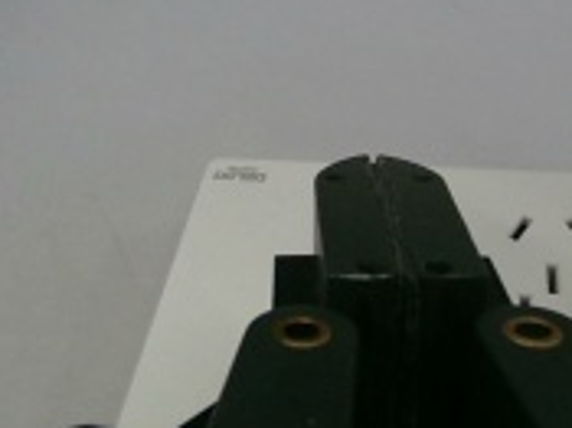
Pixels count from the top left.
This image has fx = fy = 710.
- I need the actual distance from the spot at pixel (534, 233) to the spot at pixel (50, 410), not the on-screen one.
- The distance of the spot at pixel (534, 233) from the spot at pixel (50, 410) is about 130 millimetres.
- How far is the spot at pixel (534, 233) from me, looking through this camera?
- Relative to the camera, the spot at pixel (534, 233) sits at a depth of 170 millimetres.
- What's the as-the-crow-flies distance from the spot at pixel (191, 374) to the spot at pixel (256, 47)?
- The vector from the spot at pixel (191, 374) to the spot at pixel (256, 47) has a length of 149 millimetres.
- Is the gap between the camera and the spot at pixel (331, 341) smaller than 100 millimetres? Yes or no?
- yes
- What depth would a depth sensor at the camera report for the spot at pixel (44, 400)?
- The depth of the spot at pixel (44, 400) is 189 millimetres.
